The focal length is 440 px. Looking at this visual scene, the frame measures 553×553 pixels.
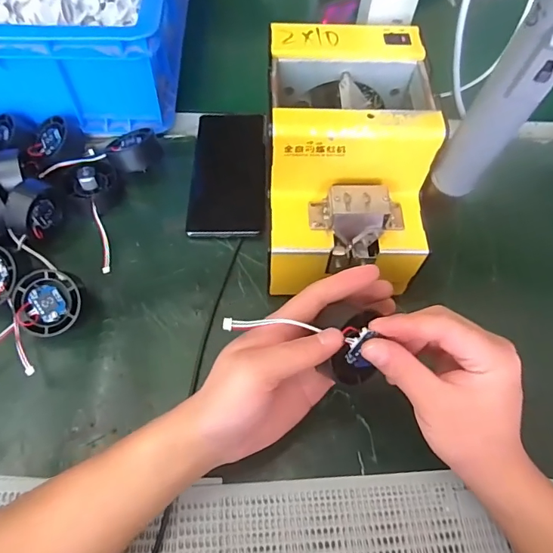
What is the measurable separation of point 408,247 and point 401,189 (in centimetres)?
4.8

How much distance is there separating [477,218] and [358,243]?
0.584 ft

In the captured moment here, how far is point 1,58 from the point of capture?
15.90 inches

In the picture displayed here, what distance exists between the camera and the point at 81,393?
0.34 metres

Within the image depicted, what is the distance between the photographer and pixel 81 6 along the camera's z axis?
1.842 ft

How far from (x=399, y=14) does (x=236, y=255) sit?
25.5 cm

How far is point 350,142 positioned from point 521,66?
11.0 cm

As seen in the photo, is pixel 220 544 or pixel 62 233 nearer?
pixel 220 544

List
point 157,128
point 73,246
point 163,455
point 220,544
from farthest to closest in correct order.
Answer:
point 157,128
point 73,246
point 220,544
point 163,455

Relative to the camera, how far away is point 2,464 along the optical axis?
12.69 inches

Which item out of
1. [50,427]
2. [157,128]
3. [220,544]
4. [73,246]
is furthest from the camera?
[157,128]

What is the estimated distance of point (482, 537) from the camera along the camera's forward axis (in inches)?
11.98

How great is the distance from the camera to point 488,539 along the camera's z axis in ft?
0.99

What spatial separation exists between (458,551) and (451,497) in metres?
0.03

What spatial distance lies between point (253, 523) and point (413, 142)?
0.29 meters

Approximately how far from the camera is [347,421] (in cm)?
34.4

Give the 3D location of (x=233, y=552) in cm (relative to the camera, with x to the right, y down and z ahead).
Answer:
(-2.9, 18.9, 29.9)

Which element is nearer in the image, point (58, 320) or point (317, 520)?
point (317, 520)

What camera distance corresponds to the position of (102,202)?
0.44m

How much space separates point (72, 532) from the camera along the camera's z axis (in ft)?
0.80

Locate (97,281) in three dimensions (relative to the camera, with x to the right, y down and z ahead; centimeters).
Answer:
(-16.3, 0.4, 39.7)

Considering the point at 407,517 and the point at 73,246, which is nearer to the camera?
the point at 407,517

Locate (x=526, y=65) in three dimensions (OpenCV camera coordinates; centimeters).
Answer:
(13.0, -11.0, 22.7)
